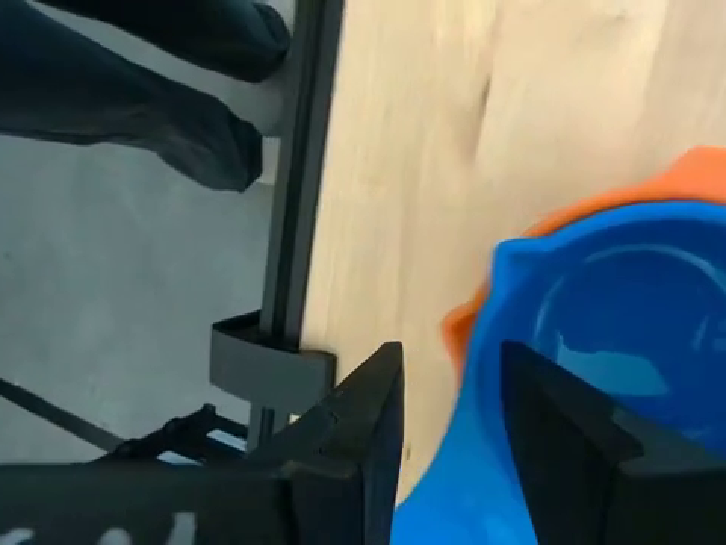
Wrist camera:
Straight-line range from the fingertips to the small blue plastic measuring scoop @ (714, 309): 2.9 in.
